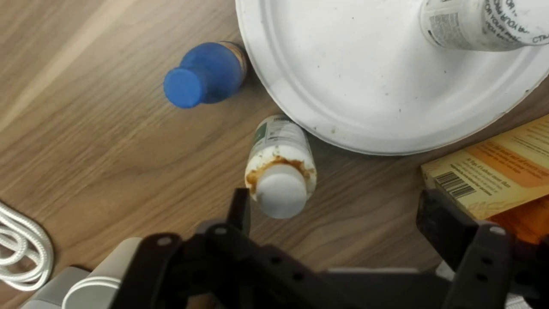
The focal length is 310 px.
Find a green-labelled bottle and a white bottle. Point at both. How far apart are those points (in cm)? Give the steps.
Green-labelled bottle: pixel (281, 167), depth ≈ 16.2 cm
White bottle: pixel (454, 25), depth ≈ 17.4 cm
Gap in the image plane ≈ 12.4 cm
Depth gap = 17.4 − 16.2 = 1.2 cm
Straight-line distance = √(gap in the image plane² + depth gap²) = √(12.4² + 1.2²) = 12.5 cm
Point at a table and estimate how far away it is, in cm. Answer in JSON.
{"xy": [129, 171], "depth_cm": 26.1}
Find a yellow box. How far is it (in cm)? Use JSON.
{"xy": [489, 167], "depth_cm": 21.3}
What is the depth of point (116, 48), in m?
0.227
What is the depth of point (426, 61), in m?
0.225
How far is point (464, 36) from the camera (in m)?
0.171
